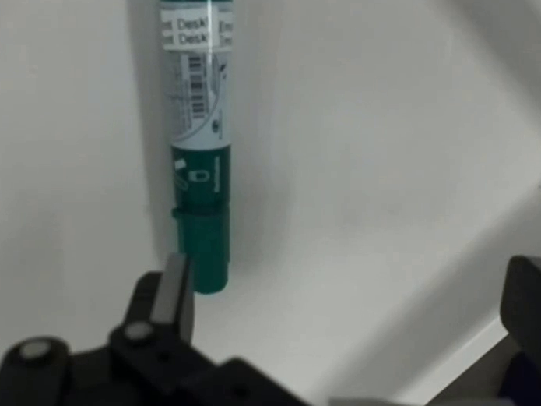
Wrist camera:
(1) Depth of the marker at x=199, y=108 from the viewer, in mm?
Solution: 178 mm
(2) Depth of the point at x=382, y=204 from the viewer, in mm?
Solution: 221 mm
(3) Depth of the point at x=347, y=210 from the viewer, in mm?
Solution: 219 mm
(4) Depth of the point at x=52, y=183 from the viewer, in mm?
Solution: 197 mm
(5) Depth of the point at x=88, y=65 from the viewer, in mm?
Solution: 187 mm
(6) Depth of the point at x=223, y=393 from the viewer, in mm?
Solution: 92 mm
